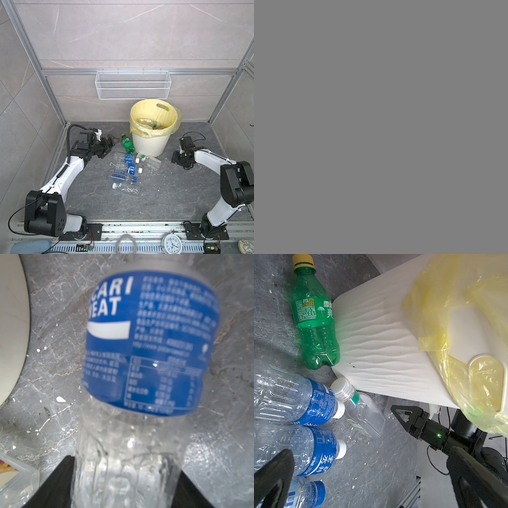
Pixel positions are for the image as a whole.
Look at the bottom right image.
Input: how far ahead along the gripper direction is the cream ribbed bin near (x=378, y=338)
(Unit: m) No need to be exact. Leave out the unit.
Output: 0.16
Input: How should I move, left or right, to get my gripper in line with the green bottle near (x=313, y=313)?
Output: left
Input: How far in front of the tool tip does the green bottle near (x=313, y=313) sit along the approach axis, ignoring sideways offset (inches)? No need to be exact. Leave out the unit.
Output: 7
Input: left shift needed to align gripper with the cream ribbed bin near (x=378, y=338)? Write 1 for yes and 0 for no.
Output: 0
